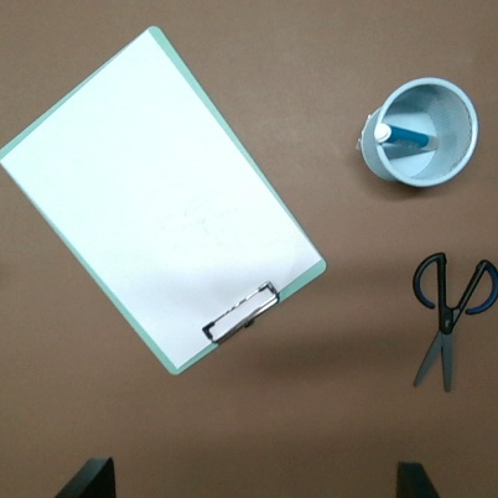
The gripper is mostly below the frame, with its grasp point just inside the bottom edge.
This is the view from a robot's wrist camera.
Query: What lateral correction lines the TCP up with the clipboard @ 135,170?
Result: left by 0.153 meters
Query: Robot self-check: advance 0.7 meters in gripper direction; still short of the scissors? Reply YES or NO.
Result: NO
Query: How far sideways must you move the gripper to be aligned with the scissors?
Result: right by 0.194 meters
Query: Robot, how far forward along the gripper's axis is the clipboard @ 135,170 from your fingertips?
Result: around 0.371 meters
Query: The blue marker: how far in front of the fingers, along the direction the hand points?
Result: around 0.250 meters
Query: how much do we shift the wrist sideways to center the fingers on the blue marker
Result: right by 0.091 meters
